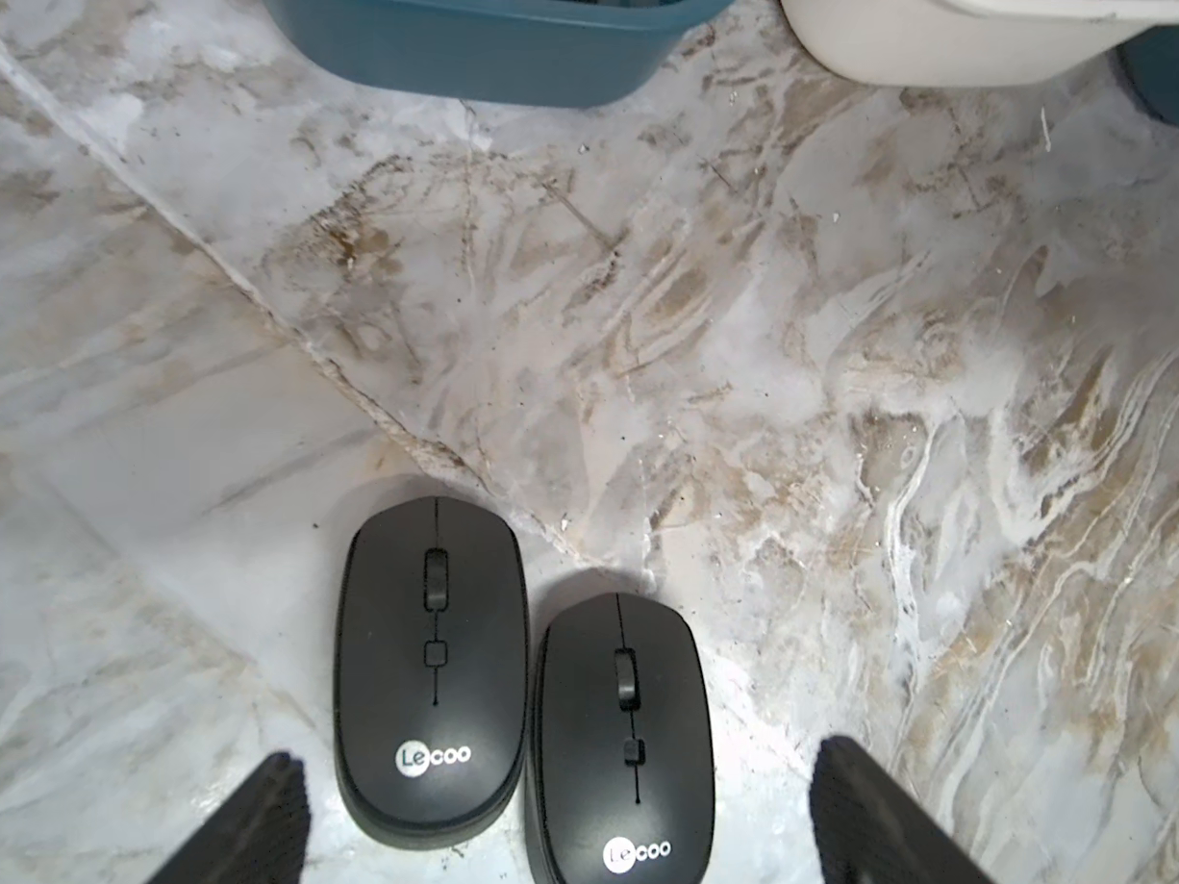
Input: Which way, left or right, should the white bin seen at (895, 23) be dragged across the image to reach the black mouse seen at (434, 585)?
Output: Left.
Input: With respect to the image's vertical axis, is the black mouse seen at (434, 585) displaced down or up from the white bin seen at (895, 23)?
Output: Down.
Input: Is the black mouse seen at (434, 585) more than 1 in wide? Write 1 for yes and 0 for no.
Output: 1
